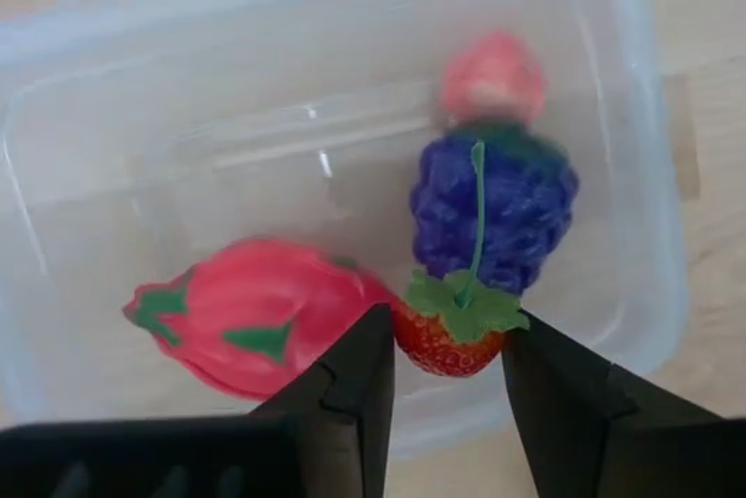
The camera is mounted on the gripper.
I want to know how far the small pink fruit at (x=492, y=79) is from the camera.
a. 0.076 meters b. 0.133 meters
b
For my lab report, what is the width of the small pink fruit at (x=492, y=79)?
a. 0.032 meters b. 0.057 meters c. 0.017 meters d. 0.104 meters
a
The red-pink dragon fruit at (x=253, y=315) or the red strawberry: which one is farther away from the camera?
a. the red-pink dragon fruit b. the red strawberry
a
